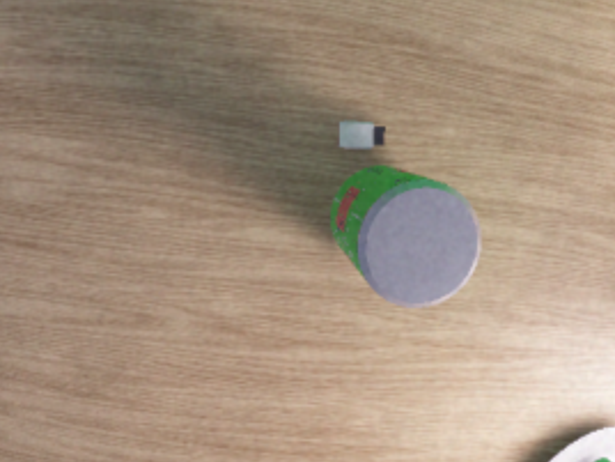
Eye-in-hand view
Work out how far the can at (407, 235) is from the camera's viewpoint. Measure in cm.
33.0 centimetres
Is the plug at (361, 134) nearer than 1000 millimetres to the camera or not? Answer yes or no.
Yes
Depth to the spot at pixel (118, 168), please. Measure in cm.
41.2 centimetres
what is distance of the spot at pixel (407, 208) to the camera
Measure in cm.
32.7 centimetres
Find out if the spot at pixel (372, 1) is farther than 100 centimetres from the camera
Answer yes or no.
No
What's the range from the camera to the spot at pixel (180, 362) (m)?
0.443 metres
